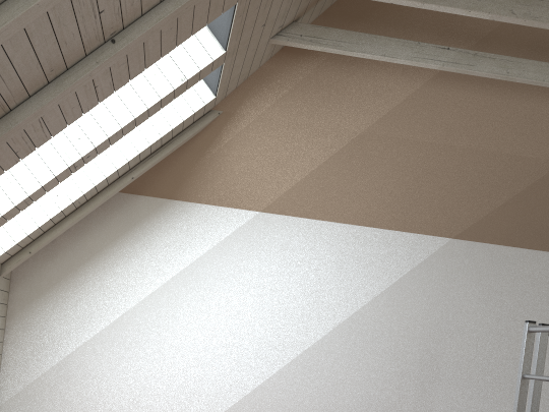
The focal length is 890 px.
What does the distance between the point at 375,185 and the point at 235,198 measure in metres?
0.70

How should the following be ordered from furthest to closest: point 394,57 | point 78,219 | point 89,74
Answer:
point 78,219, point 394,57, point 89,74

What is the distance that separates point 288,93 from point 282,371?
4.45 feet

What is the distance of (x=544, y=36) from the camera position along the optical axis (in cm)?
422

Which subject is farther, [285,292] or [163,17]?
[285,292]

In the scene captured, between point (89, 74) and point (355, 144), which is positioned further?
point (355, 144)

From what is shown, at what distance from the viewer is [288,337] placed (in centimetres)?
452

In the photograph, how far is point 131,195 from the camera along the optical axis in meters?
4.52

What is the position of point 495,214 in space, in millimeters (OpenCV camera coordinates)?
(1122, 48, 4636)

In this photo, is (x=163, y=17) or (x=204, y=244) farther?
(x=204, y=244)

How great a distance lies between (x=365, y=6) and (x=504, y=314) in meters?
1.72

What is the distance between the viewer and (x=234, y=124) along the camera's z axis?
172 inches

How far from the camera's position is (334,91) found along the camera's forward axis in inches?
170

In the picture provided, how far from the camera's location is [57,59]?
7.66ft

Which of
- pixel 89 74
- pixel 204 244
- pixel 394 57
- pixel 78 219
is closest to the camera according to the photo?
pixel 89 74

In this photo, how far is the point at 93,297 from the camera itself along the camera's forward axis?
443cm

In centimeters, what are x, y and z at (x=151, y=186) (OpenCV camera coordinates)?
(-61, -9, 451)

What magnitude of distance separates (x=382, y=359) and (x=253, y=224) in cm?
96

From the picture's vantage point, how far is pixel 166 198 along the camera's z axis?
14.9 ft

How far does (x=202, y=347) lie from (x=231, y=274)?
15.6 inches

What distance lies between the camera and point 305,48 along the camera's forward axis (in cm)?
392

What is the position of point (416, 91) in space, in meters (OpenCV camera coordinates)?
(0.65, -0.52, 4.32)

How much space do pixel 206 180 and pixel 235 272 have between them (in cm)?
47
